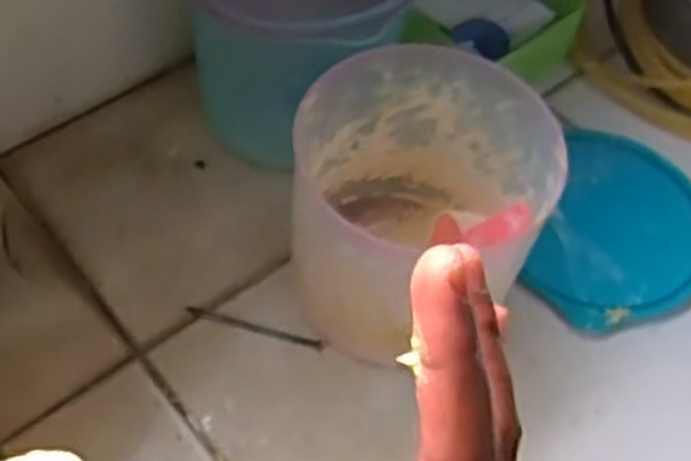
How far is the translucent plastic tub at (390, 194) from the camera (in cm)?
63.0
